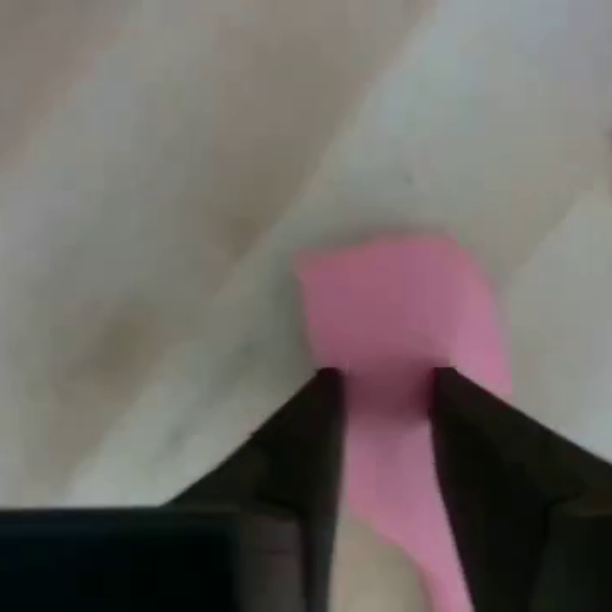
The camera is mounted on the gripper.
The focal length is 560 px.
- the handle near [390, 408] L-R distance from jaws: left 0.1 in
